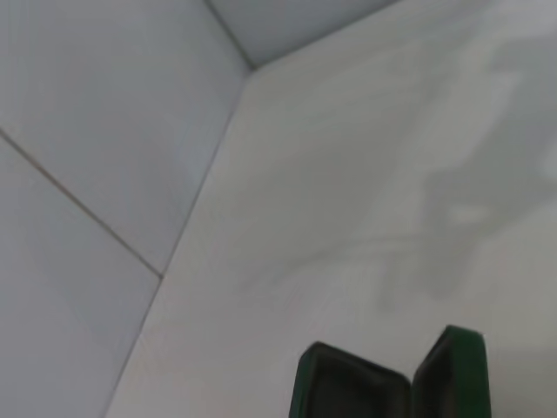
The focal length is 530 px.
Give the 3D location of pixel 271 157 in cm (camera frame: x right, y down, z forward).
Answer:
(-0.1, -6.0, 58.4)

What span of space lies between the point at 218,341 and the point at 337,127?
25.4cm

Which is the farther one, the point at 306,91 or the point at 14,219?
the point at 306,91

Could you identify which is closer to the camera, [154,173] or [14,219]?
[14,219]

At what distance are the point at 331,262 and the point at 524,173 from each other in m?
0.153

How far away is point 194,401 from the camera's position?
15.72 inches

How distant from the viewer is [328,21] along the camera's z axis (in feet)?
2.350

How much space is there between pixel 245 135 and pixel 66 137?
0.236 meters

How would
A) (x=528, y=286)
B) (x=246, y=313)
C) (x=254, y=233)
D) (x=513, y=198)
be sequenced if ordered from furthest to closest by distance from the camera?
(x=254, y=233)
(x=246, y=313)
(x=513, y=198)
(x=528, y=286)

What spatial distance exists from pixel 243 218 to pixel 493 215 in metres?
0.247

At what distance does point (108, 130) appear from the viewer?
0.519 m

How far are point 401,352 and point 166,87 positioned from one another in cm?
41.6

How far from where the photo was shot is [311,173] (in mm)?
520

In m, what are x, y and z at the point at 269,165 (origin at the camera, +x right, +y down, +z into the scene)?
(-0.004, -0.049, 0.574)

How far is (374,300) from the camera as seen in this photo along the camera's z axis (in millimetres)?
370

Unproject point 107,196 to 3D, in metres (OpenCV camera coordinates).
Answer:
(-0.155, -0.014, 0.499)

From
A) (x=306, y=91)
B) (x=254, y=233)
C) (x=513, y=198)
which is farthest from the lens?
(x=306, y=91)

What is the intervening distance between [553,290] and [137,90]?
1.443ft

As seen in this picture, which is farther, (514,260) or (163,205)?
(163,205)

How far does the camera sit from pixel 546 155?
37.6 centimetres

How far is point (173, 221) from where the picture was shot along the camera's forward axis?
56.8cm

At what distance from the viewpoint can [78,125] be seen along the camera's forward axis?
1.605ft

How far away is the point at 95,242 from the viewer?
1.557 feet
